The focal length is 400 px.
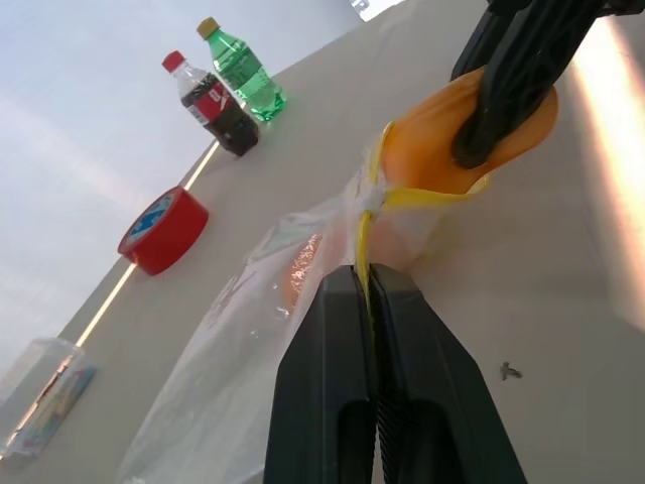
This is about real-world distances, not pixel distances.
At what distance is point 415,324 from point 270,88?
24.39 inches

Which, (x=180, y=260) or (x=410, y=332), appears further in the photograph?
(x=180, y=260)

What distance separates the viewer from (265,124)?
647 mm

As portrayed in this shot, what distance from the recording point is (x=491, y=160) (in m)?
0.16

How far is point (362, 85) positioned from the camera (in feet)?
1.59

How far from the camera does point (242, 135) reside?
0.60 m

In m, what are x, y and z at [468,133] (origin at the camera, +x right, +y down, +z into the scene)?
(0.055, -0.043, 0.152)

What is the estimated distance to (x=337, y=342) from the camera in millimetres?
67

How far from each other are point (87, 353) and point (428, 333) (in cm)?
52.3

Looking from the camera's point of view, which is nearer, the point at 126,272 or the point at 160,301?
the point at 160,301

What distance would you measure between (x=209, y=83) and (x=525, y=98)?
1.635 feet

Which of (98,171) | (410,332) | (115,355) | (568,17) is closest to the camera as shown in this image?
(410,332)

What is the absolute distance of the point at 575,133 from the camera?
21.6 centimetres

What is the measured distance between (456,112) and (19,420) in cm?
50.0

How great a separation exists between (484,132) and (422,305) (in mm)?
99

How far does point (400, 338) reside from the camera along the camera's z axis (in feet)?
0.22

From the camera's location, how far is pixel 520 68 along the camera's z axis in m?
0.14

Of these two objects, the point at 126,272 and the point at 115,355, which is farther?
the point at 126,272

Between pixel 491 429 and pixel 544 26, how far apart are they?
13.6 cm

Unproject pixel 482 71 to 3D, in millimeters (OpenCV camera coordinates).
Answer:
(59, -65, 146)

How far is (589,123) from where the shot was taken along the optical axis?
215 mm

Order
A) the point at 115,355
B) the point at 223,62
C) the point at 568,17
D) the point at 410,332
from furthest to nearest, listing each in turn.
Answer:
the point at 223,62 > the point at 115,355 > the point at 568,17 > the point at 410,332

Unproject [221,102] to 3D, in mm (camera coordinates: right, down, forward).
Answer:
(-143, -203, 562)
